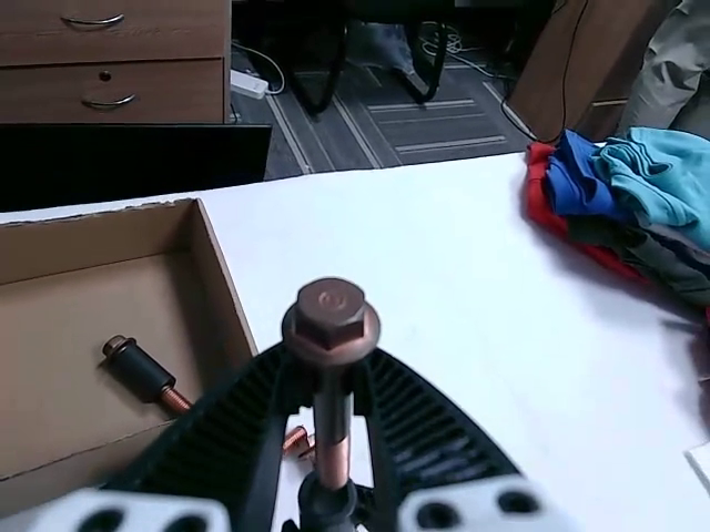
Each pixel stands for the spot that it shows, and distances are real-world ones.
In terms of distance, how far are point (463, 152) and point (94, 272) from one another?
1.820 metres

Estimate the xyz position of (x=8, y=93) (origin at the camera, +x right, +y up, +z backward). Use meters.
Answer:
(-0.784, 0.386, -1.127)

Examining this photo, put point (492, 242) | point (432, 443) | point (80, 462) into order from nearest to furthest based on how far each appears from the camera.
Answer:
point (432, 443), point (80, 462), point (492, 242)

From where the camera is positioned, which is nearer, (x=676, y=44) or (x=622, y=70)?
(x=676, y=44)

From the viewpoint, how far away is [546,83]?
2.082 metres

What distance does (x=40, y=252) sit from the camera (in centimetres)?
35.0

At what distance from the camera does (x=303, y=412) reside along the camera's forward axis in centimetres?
33.3

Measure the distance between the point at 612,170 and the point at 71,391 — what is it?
0.461 meters

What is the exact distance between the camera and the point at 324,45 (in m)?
2.319

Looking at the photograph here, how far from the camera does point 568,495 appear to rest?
1.083ft

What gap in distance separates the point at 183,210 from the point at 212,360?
117mm

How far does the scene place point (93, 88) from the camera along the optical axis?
1191mm

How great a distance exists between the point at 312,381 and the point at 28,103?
134.2 cm

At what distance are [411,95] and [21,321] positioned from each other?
82.85 inches

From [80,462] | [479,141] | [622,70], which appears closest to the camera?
[80,462]

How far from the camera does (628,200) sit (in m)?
0.426

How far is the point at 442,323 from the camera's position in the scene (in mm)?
405

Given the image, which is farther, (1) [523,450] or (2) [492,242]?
(2) [492,242]

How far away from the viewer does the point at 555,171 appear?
1.610ft

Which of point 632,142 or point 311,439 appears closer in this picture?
point 311,439

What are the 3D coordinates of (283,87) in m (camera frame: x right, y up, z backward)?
(-0.300, 0.736, -2.079)

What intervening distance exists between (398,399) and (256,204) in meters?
0.372

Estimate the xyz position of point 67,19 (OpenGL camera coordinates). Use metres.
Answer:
(-0.605, 0.514, -1.048)
